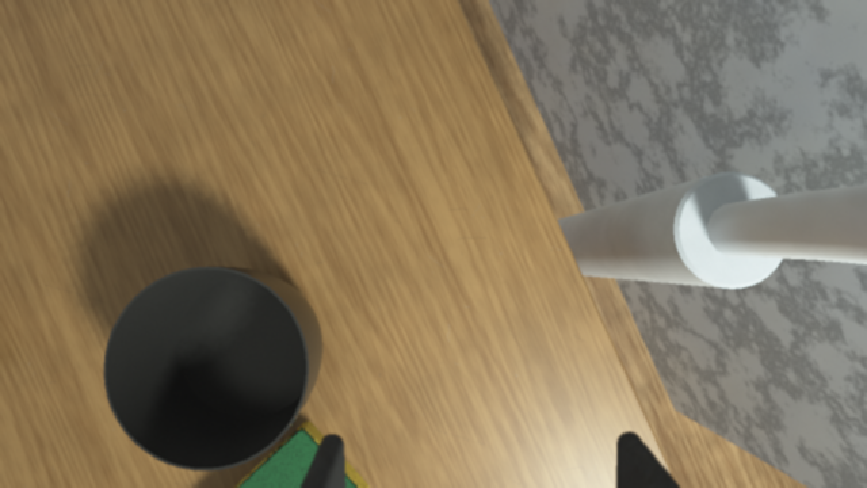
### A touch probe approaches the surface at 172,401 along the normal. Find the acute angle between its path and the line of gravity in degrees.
84°

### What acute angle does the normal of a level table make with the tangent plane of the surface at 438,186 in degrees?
90°

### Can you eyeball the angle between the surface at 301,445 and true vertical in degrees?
90°

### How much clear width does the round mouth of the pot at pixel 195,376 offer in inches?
4.8 inches

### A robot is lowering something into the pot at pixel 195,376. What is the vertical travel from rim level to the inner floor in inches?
3.5 inches

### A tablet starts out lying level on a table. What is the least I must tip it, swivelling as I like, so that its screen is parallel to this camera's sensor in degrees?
2°

